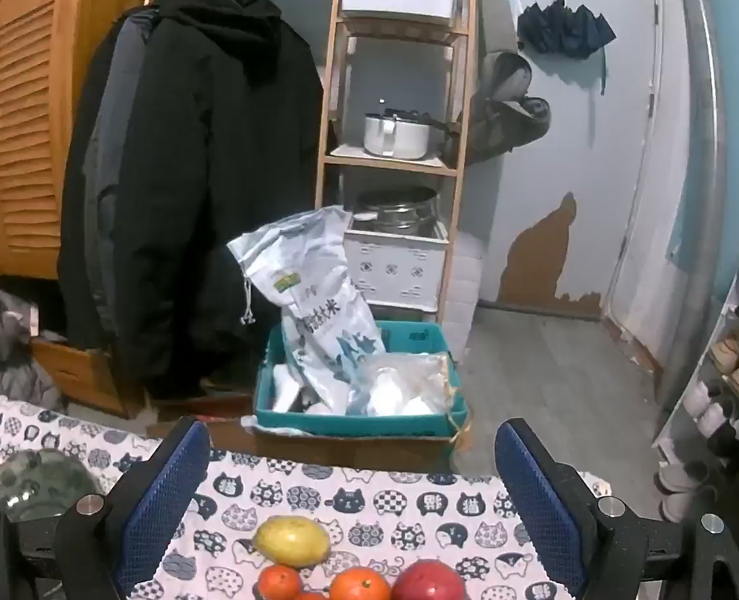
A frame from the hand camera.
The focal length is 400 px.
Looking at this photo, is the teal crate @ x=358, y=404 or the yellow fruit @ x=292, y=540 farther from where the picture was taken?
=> The teal crate is further.
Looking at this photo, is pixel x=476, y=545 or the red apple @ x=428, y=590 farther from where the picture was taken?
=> Pixel x=476, y=545 is further.
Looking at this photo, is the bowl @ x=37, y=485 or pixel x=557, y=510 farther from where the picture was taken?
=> The bowl @ x=37, y=485 is further.
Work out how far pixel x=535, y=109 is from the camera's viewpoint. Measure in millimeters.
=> Its depth is about 727mm.
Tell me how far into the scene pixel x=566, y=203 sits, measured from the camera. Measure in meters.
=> It's roughly 1.535m from the lens.
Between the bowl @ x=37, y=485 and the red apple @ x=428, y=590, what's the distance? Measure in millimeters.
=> Around 528mm.
